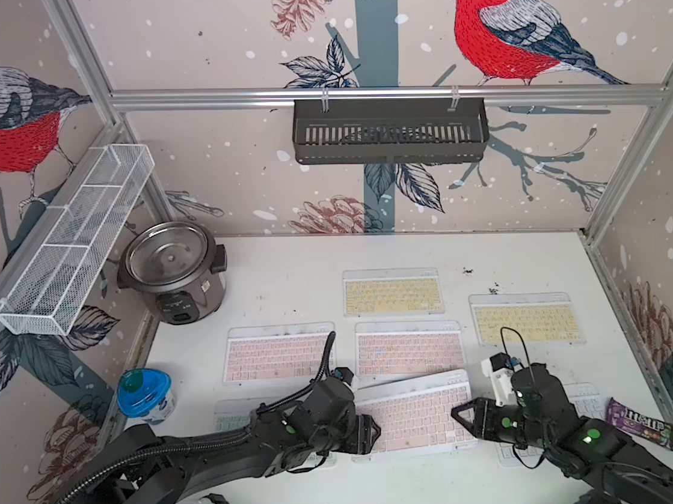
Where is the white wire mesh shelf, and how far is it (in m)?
(113, 176), 0.926 m
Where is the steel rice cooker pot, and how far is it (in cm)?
(183, 277), 91.8 cm
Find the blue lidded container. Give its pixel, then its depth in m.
(142, 392), 0.839 m
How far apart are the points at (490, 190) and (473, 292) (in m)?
0.286
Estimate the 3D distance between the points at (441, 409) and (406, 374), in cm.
14.9
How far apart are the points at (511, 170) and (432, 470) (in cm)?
75.1
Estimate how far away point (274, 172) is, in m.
1.130
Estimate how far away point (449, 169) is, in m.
1.133
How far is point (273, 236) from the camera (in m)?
1.272
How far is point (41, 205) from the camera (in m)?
0.784
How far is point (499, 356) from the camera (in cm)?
76.2
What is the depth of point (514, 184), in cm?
116.8
